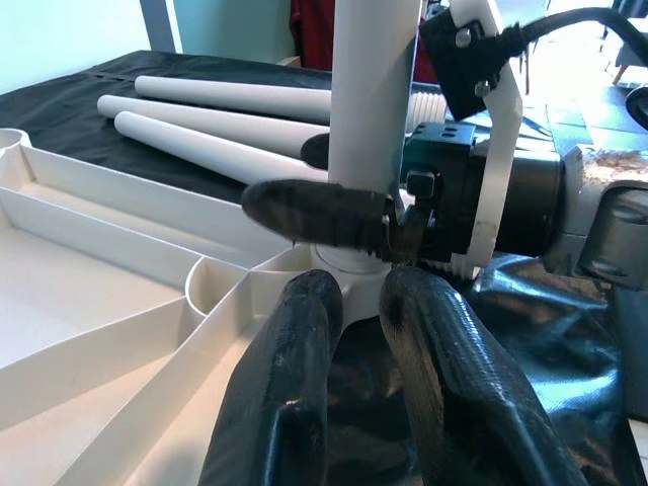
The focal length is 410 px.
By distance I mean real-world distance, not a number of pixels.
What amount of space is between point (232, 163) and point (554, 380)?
271mm

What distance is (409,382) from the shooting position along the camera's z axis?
0.080 metres

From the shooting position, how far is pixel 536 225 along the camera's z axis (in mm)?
176

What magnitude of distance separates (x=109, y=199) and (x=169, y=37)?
67.1 centimetres

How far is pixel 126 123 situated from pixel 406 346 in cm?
40.7

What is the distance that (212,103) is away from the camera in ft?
1.622

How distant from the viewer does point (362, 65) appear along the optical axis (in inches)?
6.32

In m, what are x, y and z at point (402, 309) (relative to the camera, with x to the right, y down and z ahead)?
(0.015, 0.014, 0.085)

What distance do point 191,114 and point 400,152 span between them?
292 mm

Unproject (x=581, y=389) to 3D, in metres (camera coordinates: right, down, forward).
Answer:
(0.133, 0.077, 0.211)

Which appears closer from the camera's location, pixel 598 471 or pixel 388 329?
pixel 388 329

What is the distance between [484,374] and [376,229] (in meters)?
0.114

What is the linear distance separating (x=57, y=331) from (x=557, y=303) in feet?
0.948

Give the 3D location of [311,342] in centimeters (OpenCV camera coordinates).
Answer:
(-0.3, 1.7, 6.9)

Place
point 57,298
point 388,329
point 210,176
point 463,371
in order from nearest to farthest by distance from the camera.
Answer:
point 463,371 < point 388,329 < point 57,298 < point 210,176

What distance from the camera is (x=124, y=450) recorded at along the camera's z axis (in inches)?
6.11

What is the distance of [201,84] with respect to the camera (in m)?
0.495

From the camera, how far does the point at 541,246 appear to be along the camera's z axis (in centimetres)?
18.0

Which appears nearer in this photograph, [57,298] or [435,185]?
[435,185]

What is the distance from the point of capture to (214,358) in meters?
0.195

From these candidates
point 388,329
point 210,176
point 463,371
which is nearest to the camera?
point 463,371

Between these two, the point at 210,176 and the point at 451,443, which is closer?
the point at 451,443

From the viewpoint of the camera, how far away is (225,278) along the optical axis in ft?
0.722
